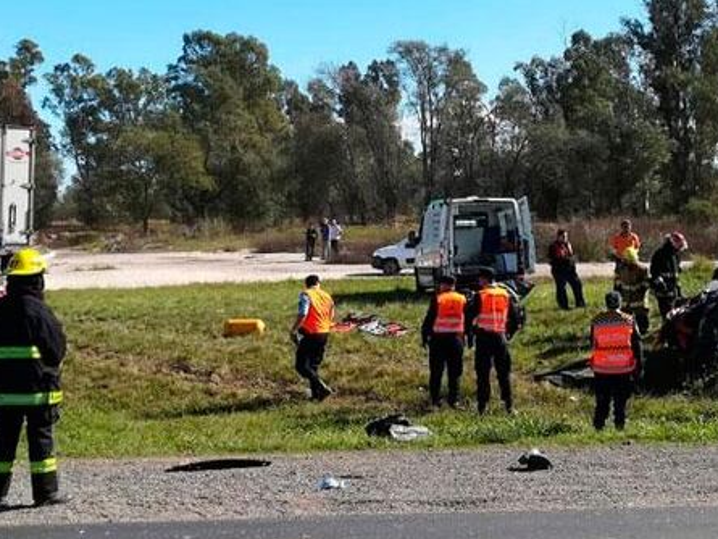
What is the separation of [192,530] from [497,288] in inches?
283

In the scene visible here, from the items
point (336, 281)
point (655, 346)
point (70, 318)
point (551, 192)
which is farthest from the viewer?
point (551, 192)

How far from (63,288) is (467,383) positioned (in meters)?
15.6

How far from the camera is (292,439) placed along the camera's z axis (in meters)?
11.4

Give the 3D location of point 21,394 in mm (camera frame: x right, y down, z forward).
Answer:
(-2327, 867, 7532)

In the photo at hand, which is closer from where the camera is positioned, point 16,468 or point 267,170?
point 16,468

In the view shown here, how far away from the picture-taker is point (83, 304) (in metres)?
22.5

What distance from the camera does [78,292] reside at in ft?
82.9

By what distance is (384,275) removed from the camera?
32.4 m

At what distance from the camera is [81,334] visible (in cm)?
1931

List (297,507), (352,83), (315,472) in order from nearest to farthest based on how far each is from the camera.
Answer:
(297,507), (315,472), (352,83)

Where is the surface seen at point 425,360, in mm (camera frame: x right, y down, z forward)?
(1023, 1410, 16456)

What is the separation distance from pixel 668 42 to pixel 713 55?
12.2ft

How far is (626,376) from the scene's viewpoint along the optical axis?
11.6m

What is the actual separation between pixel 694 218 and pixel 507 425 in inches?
1564

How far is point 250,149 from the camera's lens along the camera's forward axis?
75.3 m

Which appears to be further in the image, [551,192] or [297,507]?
[551,192]

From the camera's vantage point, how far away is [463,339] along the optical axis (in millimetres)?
13590

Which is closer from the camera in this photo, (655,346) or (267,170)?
(655,346)

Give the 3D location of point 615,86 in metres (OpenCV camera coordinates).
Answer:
(15.54, -11.11, 64.16)

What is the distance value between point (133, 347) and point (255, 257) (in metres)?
30.7

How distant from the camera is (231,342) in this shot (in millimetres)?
17976

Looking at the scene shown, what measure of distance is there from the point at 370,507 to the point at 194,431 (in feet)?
18.3
